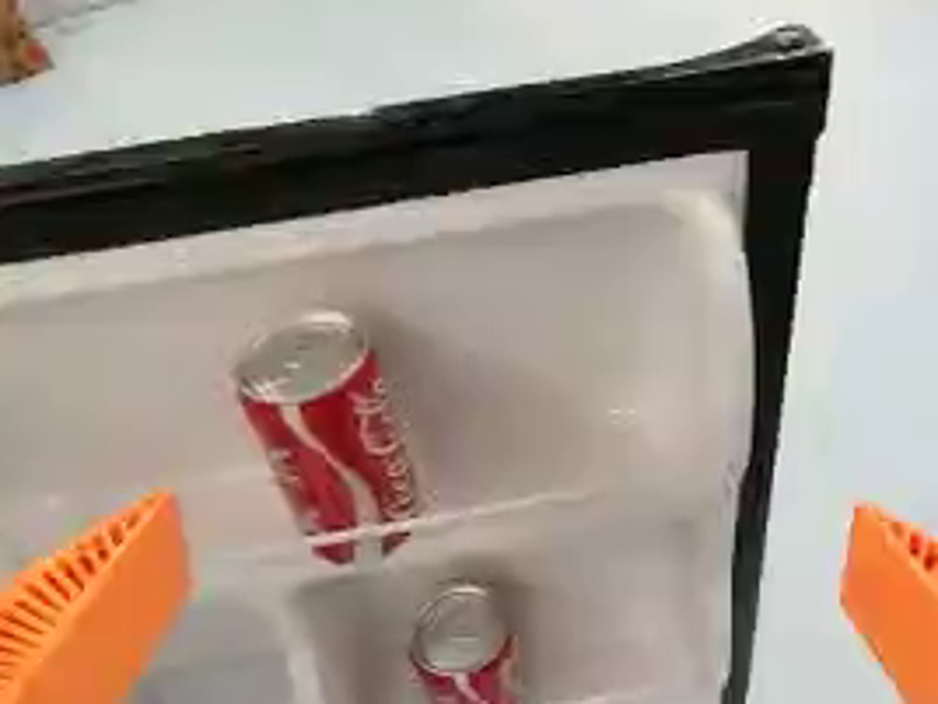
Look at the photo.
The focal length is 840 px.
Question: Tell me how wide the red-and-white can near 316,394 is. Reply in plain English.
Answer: 5.1 cm or so.

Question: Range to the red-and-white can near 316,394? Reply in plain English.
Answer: 31.0 cm from the camera.

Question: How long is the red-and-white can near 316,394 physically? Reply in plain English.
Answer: around 9.0 cm

